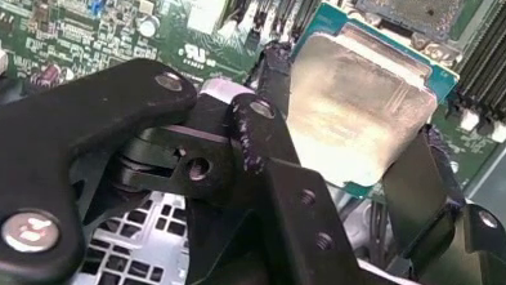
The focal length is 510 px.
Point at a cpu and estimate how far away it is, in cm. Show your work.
Pixel: (361, 115)
Endpoints: (290, 69), (411, 138)
Apparent span = sqrt((411 - 290)^2 + (138 - 69)^2) = 139 px
Actual span: about 4.1 cm
Depth = focal length * actual span / apparent span = 510 * 4.1 / 139 = 15.0 cm
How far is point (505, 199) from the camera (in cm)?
28.7
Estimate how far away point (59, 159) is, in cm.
7.2
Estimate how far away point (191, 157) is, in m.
0.102
